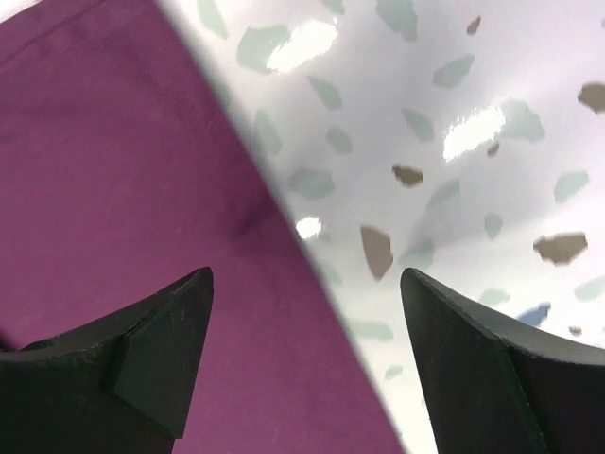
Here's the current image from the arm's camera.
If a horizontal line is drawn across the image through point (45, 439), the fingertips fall above it.
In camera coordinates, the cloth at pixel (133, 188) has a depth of 15 centimeters.
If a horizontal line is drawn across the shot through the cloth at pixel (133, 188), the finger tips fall below it.
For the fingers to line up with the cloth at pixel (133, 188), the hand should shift 7 centimeters left.
